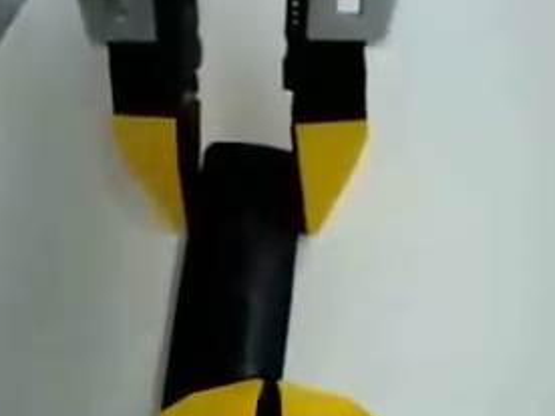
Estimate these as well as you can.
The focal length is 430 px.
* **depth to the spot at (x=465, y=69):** 18.3 centimetres
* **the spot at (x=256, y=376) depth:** 12.8 centimetres
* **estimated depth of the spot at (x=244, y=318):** 13.2 centimetres
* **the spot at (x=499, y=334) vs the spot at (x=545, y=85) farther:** the spot at (x=545, y=85)
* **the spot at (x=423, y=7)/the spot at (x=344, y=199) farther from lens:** the spot at (x=423, y=7)
